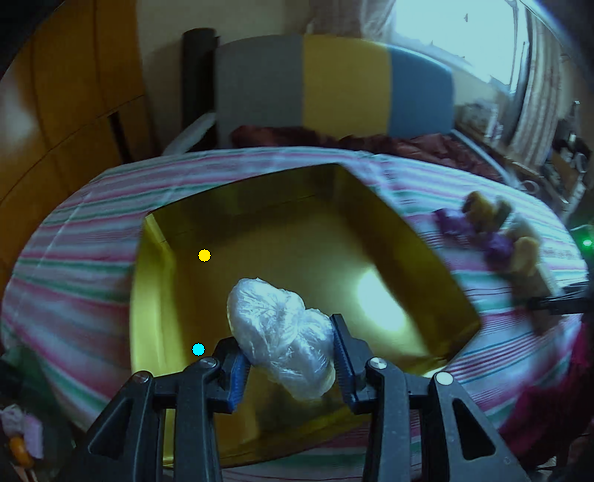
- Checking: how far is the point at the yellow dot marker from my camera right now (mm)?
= 262
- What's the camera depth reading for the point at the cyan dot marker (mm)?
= 189
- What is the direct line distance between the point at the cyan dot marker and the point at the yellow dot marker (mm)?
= 117
